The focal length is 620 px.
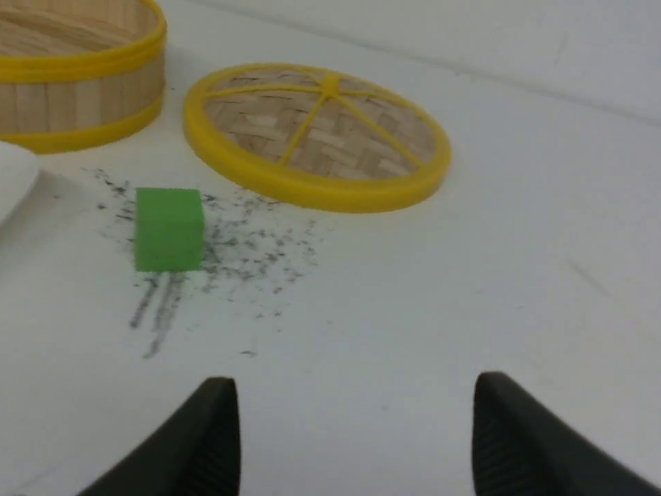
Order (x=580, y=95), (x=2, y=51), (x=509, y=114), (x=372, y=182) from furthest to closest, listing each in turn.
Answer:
(x=580, y=95) → (x=509, y=114) → (x=2, y=51) → (x=372, y=182)

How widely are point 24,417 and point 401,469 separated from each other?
0.529 ft

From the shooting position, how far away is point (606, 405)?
1.117ft

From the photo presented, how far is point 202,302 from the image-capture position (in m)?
0.336

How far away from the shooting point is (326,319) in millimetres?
345

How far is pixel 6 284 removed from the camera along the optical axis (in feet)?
1.036

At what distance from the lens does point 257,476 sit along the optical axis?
10.16 inches

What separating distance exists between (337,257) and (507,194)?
0.626 feet

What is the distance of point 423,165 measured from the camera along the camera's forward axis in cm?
48.0

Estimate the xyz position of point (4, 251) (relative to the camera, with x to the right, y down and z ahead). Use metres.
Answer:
(-0.175, 0.002, 0.336)

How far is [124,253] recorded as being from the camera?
0.355 meters

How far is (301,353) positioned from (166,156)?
0.677 feet

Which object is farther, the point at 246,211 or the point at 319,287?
the point at 246,211

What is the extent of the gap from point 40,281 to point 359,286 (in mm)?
176

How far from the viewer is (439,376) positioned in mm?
329

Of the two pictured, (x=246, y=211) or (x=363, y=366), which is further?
(x=246, y=211)

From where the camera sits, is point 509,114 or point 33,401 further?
point 509,114

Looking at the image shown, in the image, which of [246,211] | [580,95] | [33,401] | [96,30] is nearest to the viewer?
[33,401]

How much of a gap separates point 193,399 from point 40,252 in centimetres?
27.3

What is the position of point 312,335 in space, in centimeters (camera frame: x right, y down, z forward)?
(-1.0, 4.7, 33.3)

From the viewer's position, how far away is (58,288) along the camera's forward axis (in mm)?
322

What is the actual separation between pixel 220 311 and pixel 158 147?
18.1 cm

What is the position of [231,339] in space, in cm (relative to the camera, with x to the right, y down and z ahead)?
(-5.0, 4.7, 31.8)
